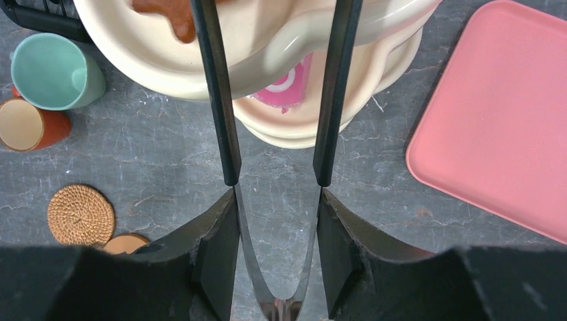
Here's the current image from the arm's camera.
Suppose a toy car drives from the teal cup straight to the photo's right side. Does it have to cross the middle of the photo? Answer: yes
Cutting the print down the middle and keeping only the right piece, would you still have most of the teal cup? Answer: no
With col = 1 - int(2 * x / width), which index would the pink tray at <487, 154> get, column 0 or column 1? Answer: column 0
